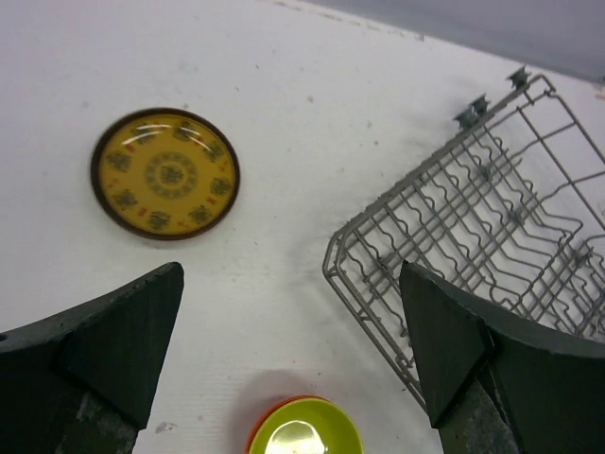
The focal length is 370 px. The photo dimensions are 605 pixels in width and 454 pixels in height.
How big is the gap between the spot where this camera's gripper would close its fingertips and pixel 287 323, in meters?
0.28

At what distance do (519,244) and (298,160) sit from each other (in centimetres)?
35.8

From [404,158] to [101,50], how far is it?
0.41m

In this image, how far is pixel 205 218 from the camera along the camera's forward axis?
399mm

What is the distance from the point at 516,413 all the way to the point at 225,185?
1.251 ft

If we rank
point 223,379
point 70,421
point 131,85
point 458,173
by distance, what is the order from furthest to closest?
point 458,173 → point 131,85 → point 223,379 → point 70,421

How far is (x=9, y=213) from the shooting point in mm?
360

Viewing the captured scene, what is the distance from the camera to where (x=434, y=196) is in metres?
0.52

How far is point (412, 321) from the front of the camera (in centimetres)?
13.3

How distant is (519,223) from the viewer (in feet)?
1.82

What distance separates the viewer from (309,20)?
20.81 inches

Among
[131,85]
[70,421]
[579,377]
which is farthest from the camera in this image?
[131,85]

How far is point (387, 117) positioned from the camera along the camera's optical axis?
53.1 centimetres

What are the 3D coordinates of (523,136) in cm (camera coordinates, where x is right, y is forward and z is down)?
(35.7, 60.7, -15.5)

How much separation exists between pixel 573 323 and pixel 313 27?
583 mm

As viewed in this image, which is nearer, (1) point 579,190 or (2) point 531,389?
(2) point 531,389

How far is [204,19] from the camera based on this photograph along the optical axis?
1.559 ft

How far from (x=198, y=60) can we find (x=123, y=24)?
0.10 m

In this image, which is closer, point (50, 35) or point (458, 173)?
point (50, 35)

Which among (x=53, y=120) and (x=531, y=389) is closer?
(x=531, y=389)

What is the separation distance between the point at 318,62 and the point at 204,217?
0.28m

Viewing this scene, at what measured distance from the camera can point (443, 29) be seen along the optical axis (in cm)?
60.6

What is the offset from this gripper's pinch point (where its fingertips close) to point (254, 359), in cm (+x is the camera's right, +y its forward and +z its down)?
(-5.0, 25.3, 11.7)

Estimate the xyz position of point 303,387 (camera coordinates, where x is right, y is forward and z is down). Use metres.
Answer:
(-0.005, 0.410, 0.176)

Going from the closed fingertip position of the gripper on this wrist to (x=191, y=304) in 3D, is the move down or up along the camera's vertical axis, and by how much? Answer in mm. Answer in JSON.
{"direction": "down", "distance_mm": 55}

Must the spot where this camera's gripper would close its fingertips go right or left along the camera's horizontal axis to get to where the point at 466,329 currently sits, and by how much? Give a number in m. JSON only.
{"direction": "right", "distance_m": 0.047}

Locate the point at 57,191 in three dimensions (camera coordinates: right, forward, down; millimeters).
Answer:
(-260, 377, -40)
